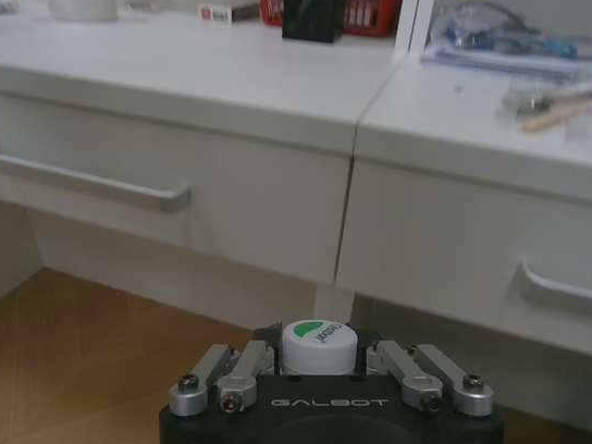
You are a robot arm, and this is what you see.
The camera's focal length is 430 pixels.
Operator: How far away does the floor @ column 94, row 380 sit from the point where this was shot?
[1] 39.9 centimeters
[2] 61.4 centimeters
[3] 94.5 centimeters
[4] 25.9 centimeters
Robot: [3] 94.5 centimeters
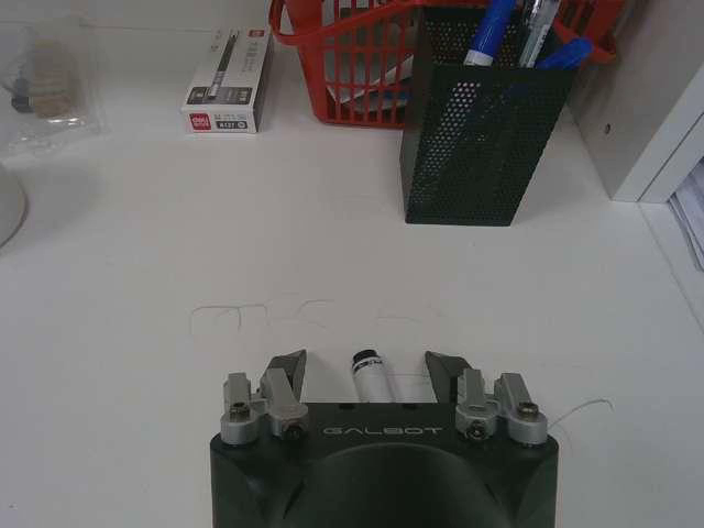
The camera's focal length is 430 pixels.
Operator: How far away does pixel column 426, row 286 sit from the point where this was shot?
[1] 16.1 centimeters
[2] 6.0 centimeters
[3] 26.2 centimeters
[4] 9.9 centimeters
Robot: [3] 26.2 centimeters
